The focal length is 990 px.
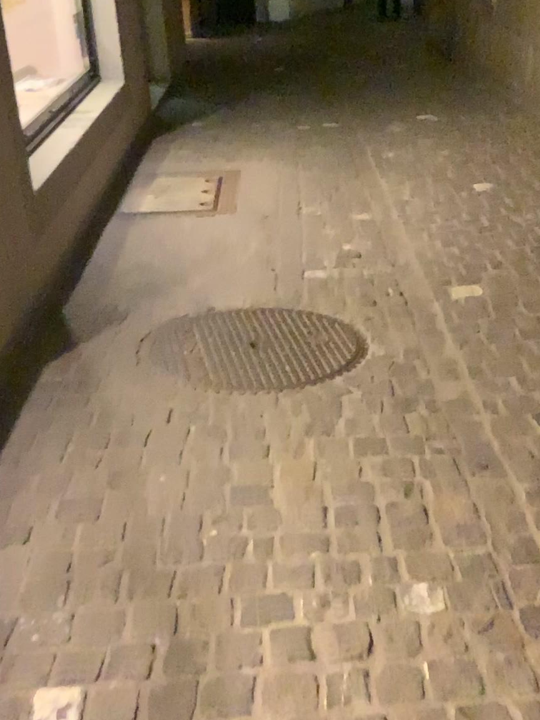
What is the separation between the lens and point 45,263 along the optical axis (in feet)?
12.2

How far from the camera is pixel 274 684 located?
186 centimetres

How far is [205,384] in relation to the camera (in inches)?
118

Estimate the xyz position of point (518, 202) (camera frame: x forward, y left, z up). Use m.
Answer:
(4.56, -1.16, 0.73)

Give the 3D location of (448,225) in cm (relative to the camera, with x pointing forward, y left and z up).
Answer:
(434, -79, 59)

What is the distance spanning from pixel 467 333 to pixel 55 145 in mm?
2107

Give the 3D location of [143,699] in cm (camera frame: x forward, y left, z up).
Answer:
(185, 23, -63)

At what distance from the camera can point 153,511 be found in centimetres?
241

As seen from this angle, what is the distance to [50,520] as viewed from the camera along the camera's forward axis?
7.88 feet

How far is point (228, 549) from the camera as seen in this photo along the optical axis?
2.26 m

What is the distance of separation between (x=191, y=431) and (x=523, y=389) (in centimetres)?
97

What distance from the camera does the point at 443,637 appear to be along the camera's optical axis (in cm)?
193

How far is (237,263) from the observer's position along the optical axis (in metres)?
4.04

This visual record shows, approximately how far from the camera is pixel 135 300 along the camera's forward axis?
369cm

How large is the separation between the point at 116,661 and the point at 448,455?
1.04 m
